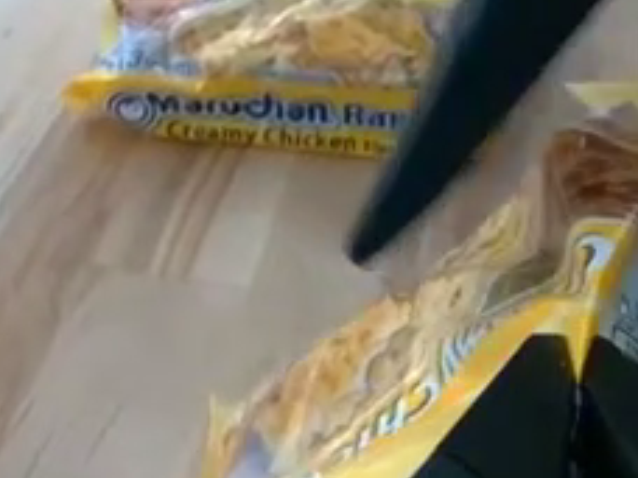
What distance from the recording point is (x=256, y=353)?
0.24 metres

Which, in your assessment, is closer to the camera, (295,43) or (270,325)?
(270,325)

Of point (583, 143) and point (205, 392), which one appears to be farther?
point (205, 392)

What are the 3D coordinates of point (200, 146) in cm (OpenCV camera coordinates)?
(-3.5, -2.9, 29.6)

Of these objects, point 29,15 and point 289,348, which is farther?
point 29,15

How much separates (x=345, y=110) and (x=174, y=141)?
5.5 centimetres

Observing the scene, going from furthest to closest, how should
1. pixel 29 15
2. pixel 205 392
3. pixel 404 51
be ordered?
pixel 29 15, pixel 404 51, pixel 205 392

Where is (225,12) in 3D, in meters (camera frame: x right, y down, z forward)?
(-0.028, -0.071, 0.291)

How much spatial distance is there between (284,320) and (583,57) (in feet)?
0.52

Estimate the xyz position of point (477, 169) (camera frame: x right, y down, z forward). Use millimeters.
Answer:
(51, -23, 288)

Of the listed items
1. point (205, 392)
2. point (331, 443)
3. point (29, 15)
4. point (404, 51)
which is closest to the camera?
point (331, 443)

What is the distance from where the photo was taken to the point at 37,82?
12.48 inches

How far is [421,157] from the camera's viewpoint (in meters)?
0.12

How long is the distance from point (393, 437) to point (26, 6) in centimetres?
27.2

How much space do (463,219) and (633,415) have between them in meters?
0.20

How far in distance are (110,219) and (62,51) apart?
3.21 inches

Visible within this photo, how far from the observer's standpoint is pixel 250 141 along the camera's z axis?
292mm

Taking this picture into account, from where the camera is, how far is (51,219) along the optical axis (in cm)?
27.7

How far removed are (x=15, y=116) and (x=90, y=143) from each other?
28 mm

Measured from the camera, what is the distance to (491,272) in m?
0.13

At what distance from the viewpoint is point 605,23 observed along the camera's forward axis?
1.121 ft

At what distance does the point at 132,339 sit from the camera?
9.78 inches

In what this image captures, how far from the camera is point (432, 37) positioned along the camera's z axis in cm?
28.3
